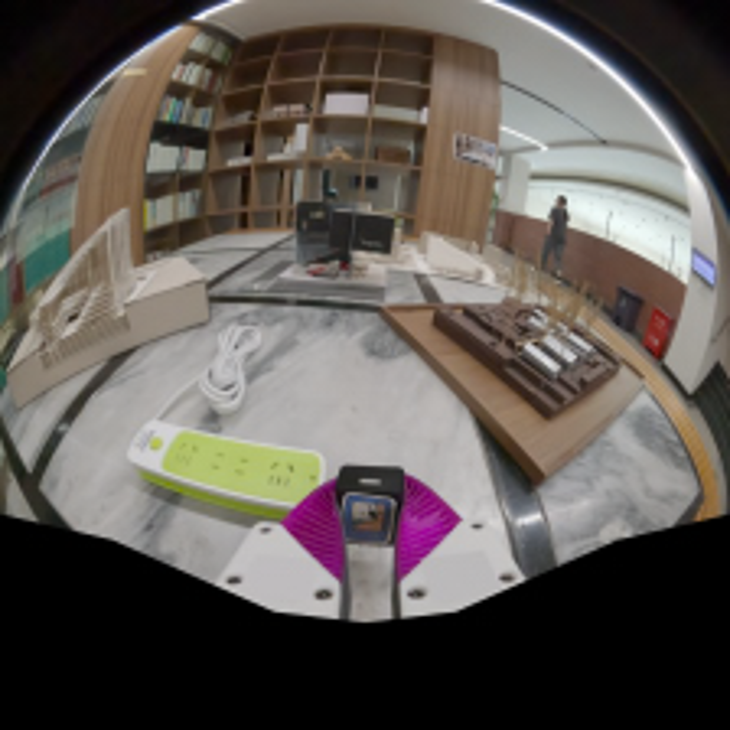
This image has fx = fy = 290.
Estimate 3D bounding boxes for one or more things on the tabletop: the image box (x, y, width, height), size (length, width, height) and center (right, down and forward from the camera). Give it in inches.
green white power strip: [127, 420, 199, 98]; [7.7, 2.4, 1.2]; [-5.3, 3.8, 8.5] in

